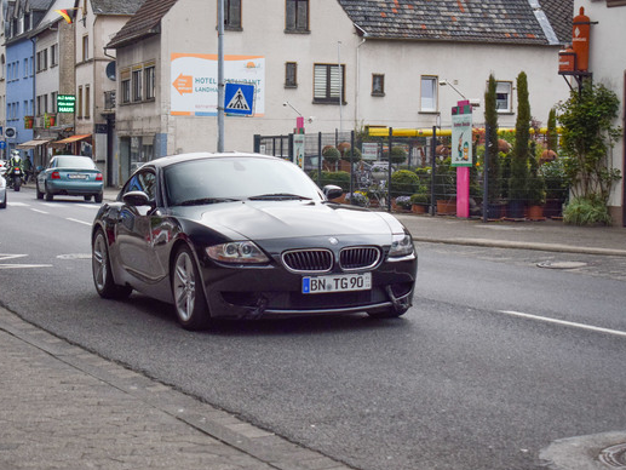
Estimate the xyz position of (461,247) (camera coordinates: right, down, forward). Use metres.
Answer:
(2.56, 0.22, 19.31)

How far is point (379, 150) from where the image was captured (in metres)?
30.4

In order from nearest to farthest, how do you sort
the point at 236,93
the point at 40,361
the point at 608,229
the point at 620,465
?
the point at 620,465 → the point at 40,361 → the point at 608,229 → the point at 236,93

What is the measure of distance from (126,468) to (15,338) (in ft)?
13.3

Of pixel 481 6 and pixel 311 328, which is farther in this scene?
pixel 481 6

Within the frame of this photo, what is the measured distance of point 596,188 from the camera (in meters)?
23.4

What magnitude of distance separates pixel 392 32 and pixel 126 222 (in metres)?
42.2

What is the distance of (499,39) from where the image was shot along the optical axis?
52.7 m

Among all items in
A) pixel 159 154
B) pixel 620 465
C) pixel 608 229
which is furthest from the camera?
pixel 159 154

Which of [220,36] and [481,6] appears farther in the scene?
[481,6]

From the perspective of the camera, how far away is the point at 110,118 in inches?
2450

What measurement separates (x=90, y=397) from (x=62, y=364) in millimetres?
1237

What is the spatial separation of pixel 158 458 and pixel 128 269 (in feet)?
19.1

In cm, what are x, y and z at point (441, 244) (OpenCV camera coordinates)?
(230, 16, 2018)

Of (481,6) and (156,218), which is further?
(481,6)

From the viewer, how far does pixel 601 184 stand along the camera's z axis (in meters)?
23.2

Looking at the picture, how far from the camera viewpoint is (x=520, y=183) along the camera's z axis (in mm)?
25010

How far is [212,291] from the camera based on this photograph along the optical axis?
29.1 ft

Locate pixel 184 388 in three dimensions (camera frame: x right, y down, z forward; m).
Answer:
(-0.79, 0.94, 6.88)

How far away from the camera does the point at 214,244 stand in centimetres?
890

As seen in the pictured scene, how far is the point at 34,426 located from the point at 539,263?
11514 mm

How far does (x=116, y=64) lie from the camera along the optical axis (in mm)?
58958

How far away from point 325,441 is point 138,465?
103cm
